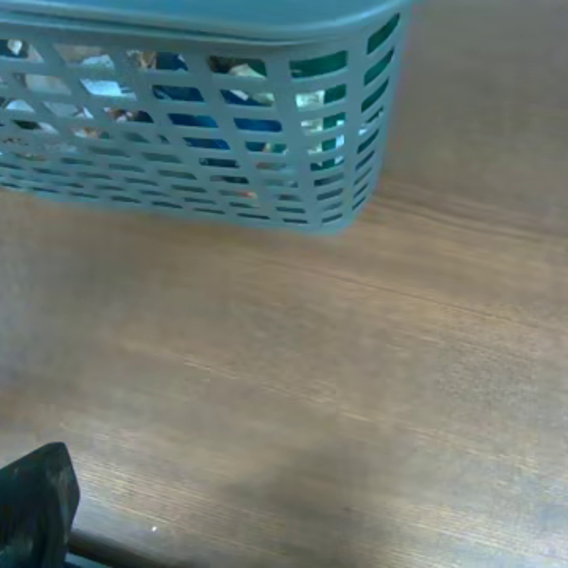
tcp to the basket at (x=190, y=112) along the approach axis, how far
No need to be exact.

~21 cm

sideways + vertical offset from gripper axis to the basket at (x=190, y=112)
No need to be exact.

7 cm left; 4 cm up

